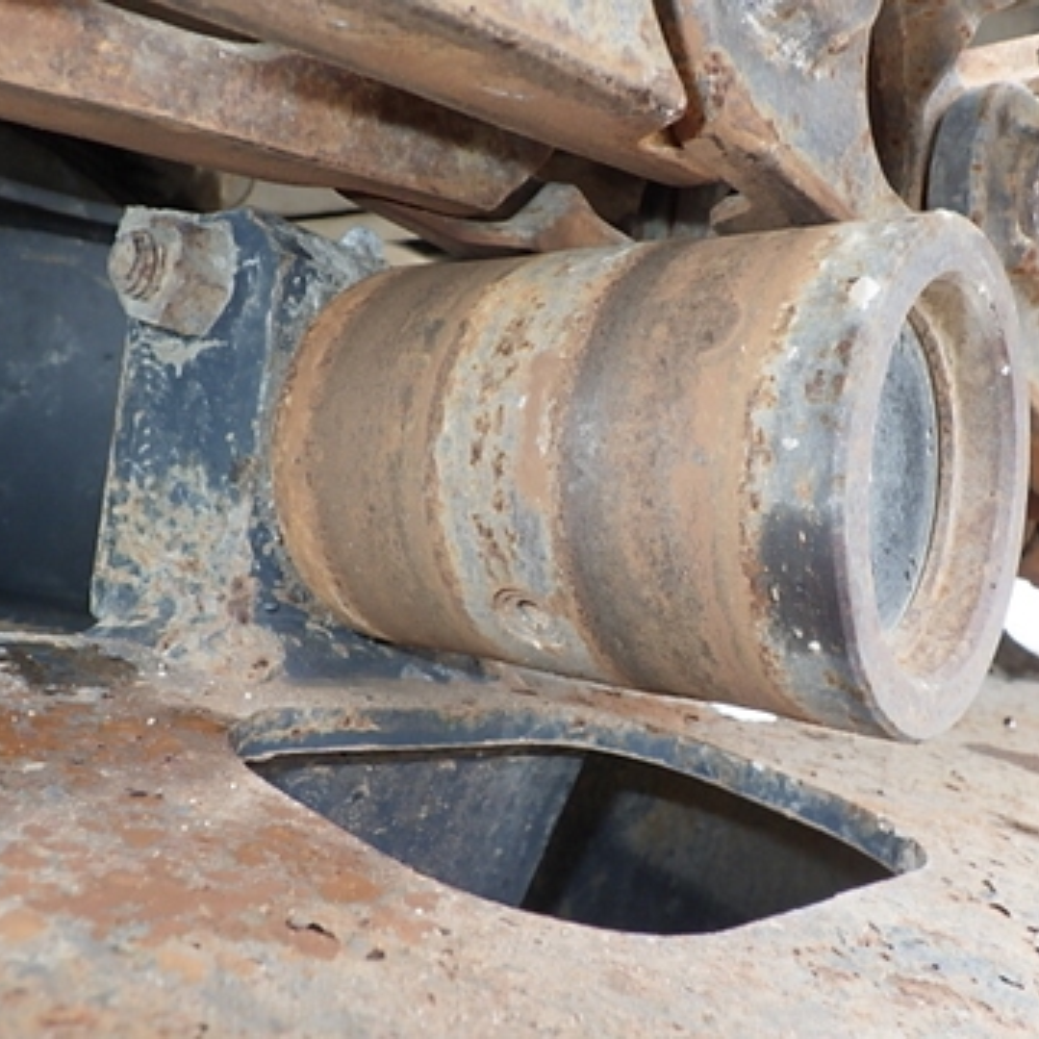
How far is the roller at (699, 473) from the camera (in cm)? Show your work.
Edges: (273, 473), (1026, 473)
True size ≈ 20.3 cm
Apparent size = 1026 - 273 = 753 px
Focal length ≈ 1120 px
Depth = focal length * true size / apparent size = 1120 * 20.3 / 753 = 30.2 cm
